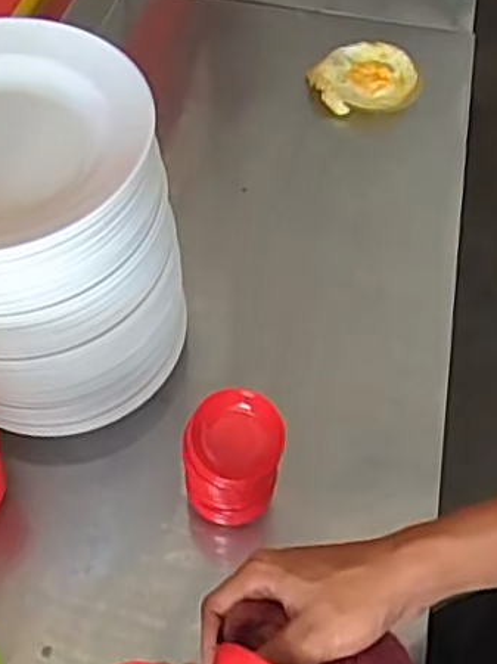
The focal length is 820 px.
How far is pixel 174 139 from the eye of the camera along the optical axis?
0.923m

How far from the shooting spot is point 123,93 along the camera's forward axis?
559 millimetres

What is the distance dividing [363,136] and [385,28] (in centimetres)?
15.3

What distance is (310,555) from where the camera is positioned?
508mm

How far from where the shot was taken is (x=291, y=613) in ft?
1.630

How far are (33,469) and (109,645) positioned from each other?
0.565 feet

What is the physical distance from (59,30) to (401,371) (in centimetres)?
61.9

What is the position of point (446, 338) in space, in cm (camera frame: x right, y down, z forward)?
(24.3, 0.5, 104.5)

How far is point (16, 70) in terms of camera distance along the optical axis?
575mm

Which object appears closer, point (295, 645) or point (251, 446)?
point (295, 645)

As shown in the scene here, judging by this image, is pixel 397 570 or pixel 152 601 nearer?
pixel 397 570

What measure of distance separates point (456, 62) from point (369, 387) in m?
0.440

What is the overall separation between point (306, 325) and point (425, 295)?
15.8 centimetres

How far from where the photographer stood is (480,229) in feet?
6.865

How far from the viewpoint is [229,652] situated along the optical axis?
47.9cm

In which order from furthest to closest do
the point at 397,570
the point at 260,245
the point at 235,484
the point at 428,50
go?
the point at 428,50 → the point at 260,245 → the point at 235,484 → the point at 397,570

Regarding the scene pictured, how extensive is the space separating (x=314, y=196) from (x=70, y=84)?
0.459m

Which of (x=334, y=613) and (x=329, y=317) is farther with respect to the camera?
(x=329, y=317)

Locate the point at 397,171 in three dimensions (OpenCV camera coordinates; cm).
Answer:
(18.8, -20.3, 103.3)

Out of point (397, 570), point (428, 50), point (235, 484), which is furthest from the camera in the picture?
point (428, 50)

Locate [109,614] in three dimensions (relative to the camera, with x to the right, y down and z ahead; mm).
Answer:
(-107, 214, 654)

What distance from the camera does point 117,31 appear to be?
112.7cm

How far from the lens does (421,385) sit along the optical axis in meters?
1.033
